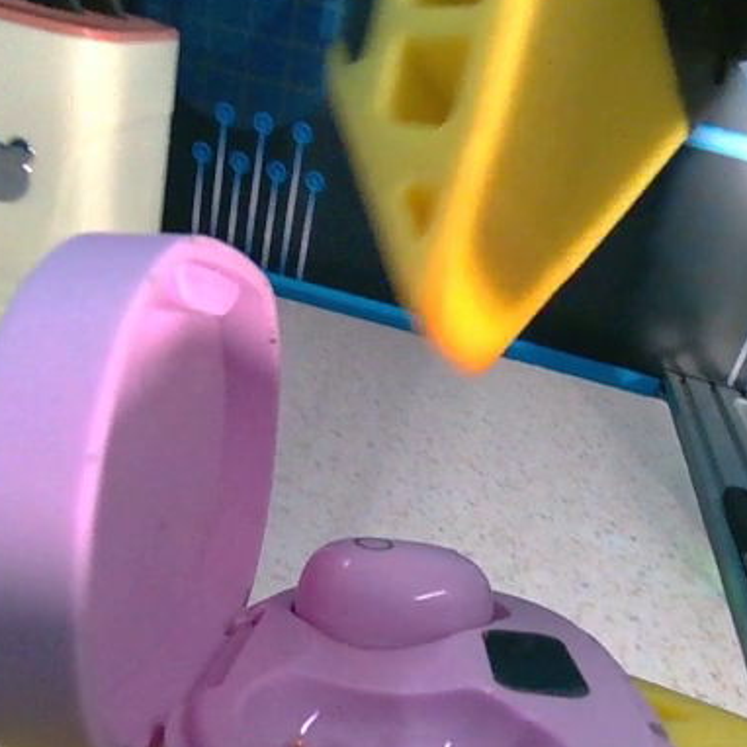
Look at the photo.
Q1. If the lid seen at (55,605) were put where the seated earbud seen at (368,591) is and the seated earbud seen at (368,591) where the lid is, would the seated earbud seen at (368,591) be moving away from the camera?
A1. no

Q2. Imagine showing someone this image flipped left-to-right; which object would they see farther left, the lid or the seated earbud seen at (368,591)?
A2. the seated earbud

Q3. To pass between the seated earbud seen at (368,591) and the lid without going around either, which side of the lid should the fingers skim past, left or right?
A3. right

